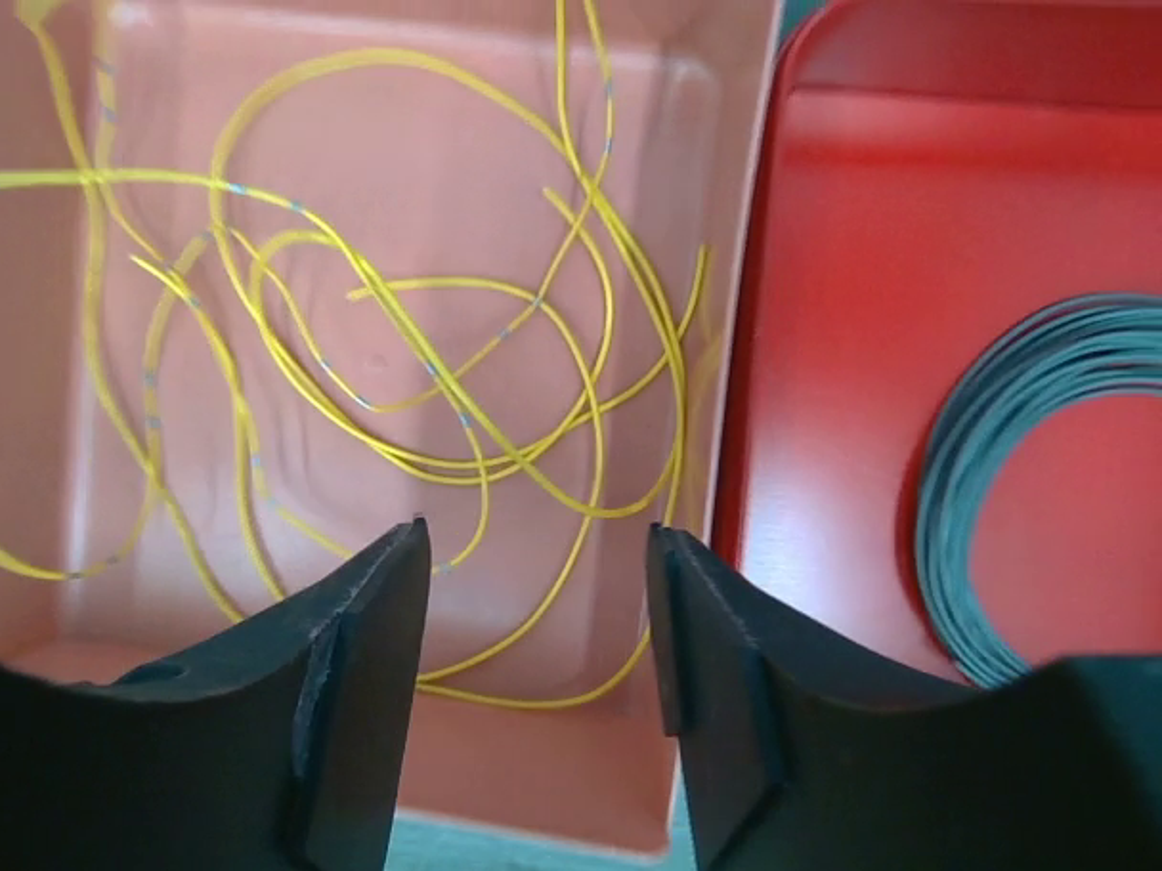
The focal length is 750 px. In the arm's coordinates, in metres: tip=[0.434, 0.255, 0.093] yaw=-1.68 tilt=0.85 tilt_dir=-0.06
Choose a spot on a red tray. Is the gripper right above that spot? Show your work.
Red tray: pixel (960, 180)
Where the gripper would land: (558, 513)
Error right in the picture ≈ 0.113 m
Error up in the picture ≈ 0.095 m
Picture right, in the arm's axes = (cos(yaw), sin(yaw)) = (cos(-1.68), sin(-1.68)) = (-0.109, -0.994)
Picture up, in the arm's axes = (-sin(yaw), cos(yaw)) = (0.994, -0.109)
Move = error right × picture right + error up × picture up = 0.113 × (-0.109, -0.994) + 0.095 × (0.994, -0.109) = (0.082, -0.123) m
Target = tip + move = (0.434, 0.255) + (0.082, -0.123) = (0.516, 0.132) m
Distance to move = √(0.082² + (-0.123)²) = 0.148 m
Lined up (within 0.02 m)? 0.148 ≥ 0.02, so no
